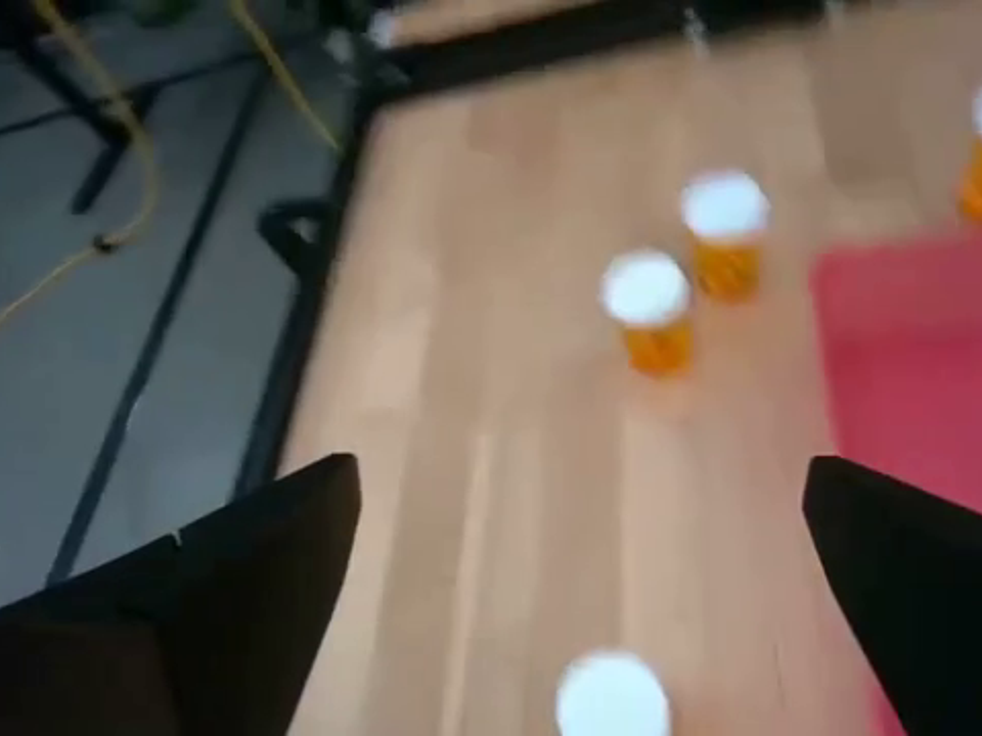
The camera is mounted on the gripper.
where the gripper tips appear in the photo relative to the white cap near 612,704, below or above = Above
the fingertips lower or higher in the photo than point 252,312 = Lower
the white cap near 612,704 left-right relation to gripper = Right
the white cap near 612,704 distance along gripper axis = 10.7 centimetres
